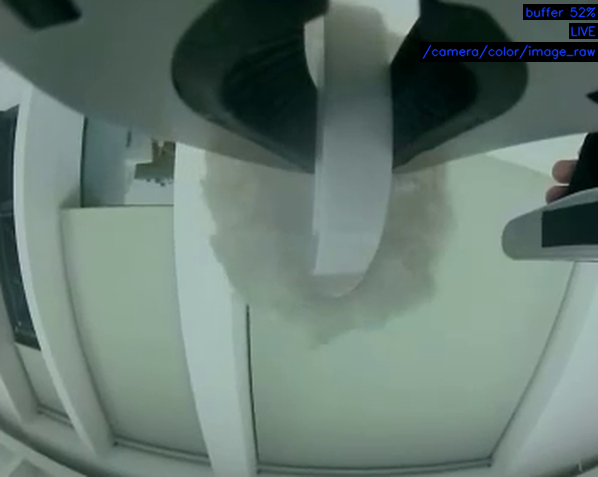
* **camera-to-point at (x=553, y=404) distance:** 0.756 m
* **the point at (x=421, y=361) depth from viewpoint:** 1.016 m
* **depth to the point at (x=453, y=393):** 1.007 m
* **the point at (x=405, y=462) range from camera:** 1.110 m
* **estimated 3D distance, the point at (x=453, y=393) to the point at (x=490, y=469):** 0.853 m
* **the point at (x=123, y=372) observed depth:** 1.260 m
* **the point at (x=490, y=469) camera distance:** 0.966 m
